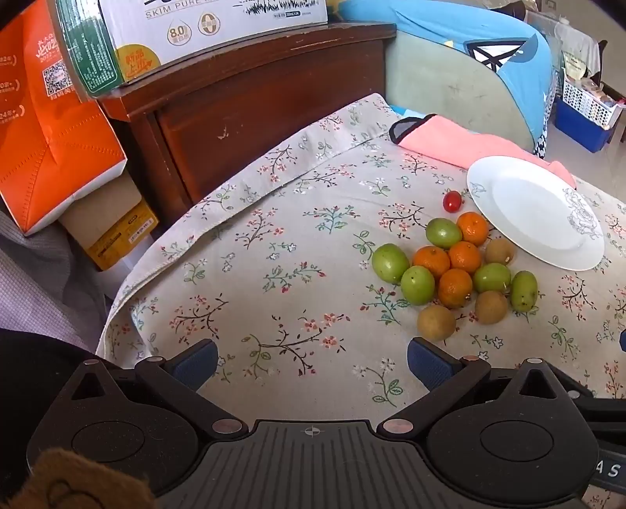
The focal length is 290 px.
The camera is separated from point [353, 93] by 42.3 cm.
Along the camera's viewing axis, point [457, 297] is 20.2 cm out.
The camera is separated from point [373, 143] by 40.3 cm.
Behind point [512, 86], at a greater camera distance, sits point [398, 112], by 14.6 cm.
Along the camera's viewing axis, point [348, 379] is 19.4 cm out.
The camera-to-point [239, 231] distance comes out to 30.4 cm.
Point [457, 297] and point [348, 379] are 10.1 cm apart.
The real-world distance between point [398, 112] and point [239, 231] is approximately 38.4 cm.
